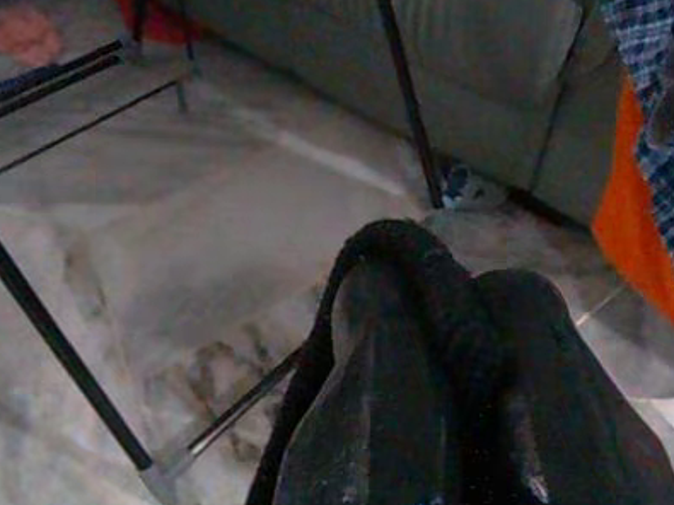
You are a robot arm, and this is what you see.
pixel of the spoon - Spoon not found.
the grey sofa at (x=432, y=2) ↔ the surface at (x=369, y=197) distance - 306 mm.
distance from camera to the surface at (x=132, y=263) - 966 mm.
